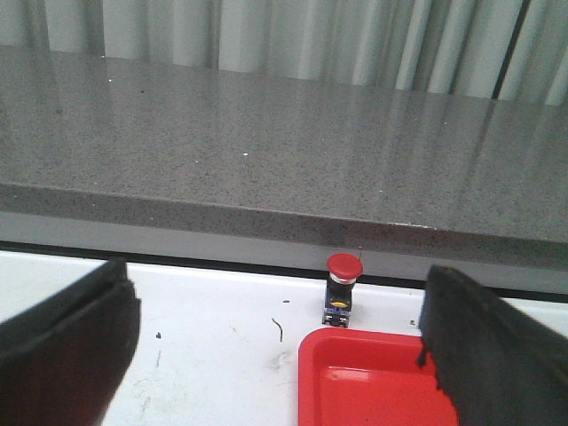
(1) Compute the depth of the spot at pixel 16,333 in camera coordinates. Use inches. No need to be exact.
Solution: 3 in
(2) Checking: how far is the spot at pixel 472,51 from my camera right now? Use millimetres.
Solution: 1087 mm
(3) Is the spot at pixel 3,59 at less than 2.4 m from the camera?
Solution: yes
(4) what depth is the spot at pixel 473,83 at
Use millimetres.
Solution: 1106 mm
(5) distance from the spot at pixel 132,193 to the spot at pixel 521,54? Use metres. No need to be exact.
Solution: 1.00 m
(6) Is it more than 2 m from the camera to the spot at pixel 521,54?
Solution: no
